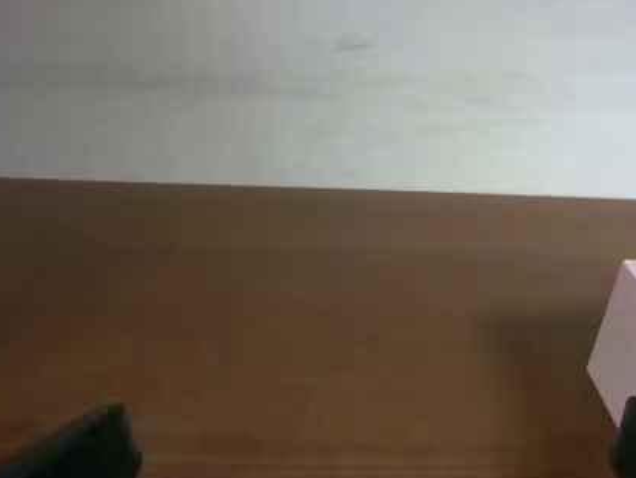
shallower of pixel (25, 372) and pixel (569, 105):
pixel (25, 372)
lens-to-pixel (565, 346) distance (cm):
35.6
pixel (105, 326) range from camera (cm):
40.0
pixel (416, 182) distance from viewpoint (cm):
61.5
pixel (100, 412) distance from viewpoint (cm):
9.1
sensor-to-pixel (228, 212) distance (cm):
57.0
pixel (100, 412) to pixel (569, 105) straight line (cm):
58.8
